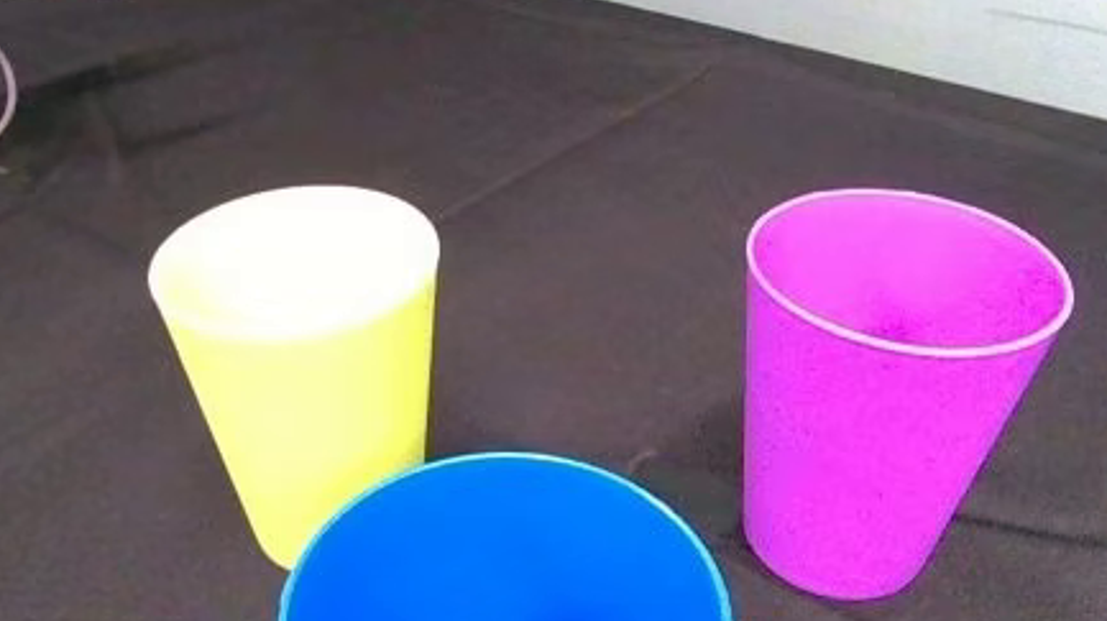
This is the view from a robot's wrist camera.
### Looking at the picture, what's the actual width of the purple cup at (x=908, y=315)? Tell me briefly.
The purple cup at (x=908, y=315) has a width of 5.3 centimetres.

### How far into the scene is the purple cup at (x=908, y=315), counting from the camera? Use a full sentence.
The camera sees the purple cup at (x=908, y=315) at a depth of 24.5 centimetres.

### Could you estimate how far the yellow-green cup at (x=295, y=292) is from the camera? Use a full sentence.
The photo places the yellow-green cup at (x=295, y=292) at a depth of 25.5 centimetres.

